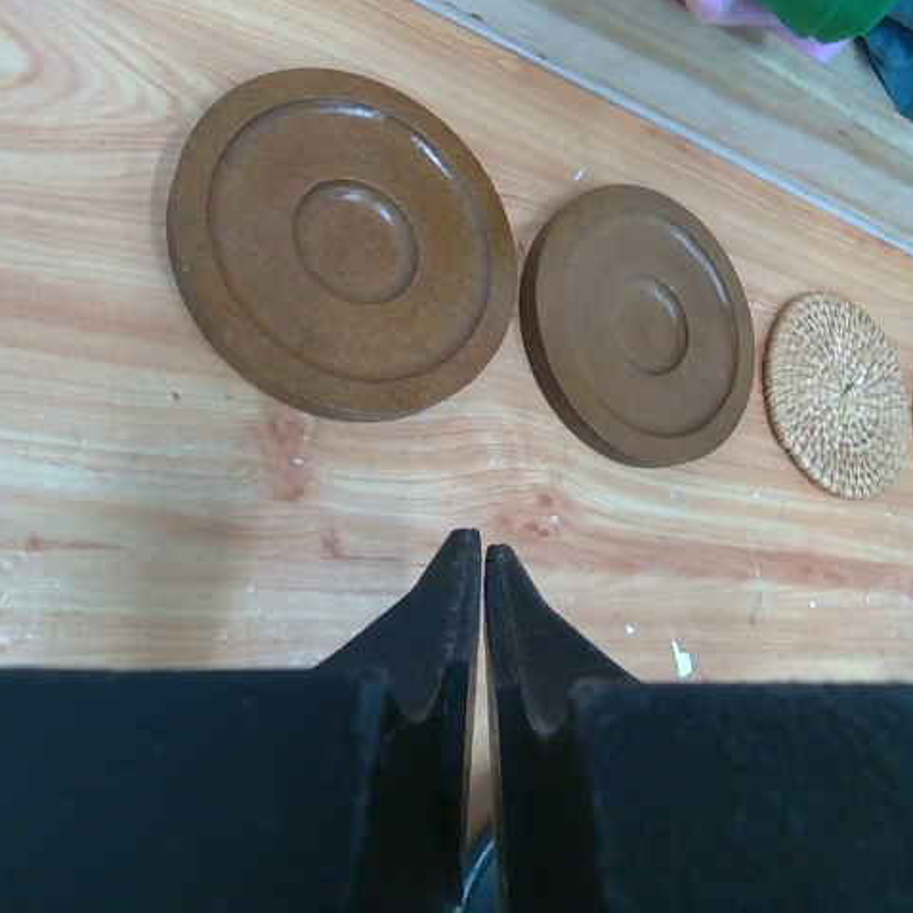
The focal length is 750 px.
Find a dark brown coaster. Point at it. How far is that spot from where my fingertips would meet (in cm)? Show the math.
Where the fingertips would meet: at (479, 554), depth ≈ 14.9 cm
Dark brown coaster: at (342, 245), depth ≈ 22.7 cm
Forward = object depth - fingertip depth = 22.7 - 14.9 = 7.8 cm
Right of the fingertips ≈ -4.2 cm
Down from the fingertips ≈ -8.4 cm
Straight-line distance = √(forward² + right² + down²) = √(7.8² + (-4.2)² + (-8.4)²) = 12.2 cm
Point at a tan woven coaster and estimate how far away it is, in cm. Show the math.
Position in the image: (835, 386)
Edge pixels: (808, 297), (863, 497)
Apparent span = √((863 - 808)² + (497 - 297)²) = 207 px
Real span ≈ 9.6 cm
Depth = focal length · real span / apparent span = 750 · 9.6 / 207 = 34.8 cm
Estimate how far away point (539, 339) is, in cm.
25.8
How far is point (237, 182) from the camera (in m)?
0.21
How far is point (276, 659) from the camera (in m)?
0.21
